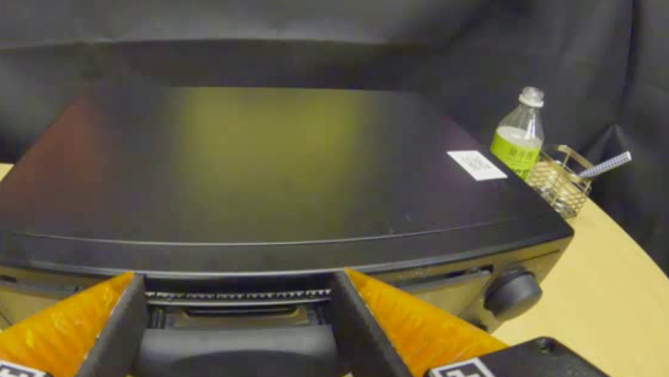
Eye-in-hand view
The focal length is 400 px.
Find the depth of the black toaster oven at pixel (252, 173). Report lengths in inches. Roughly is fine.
8 in.

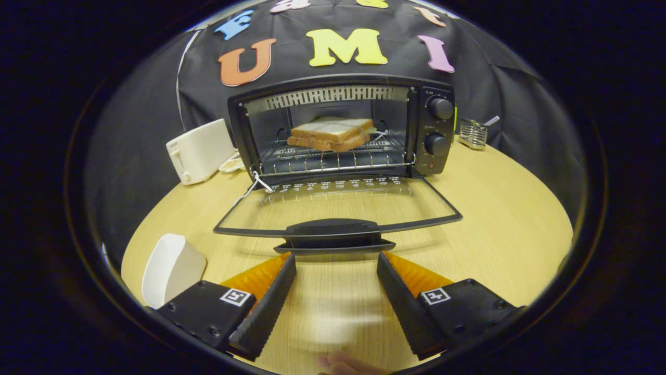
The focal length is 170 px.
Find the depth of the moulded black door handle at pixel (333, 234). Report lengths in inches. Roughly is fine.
5 in.

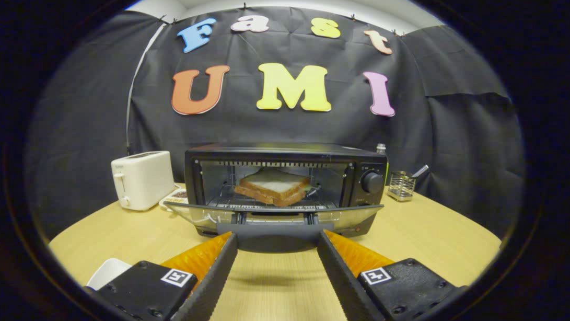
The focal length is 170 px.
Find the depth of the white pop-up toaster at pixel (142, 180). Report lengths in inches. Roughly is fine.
13 in.

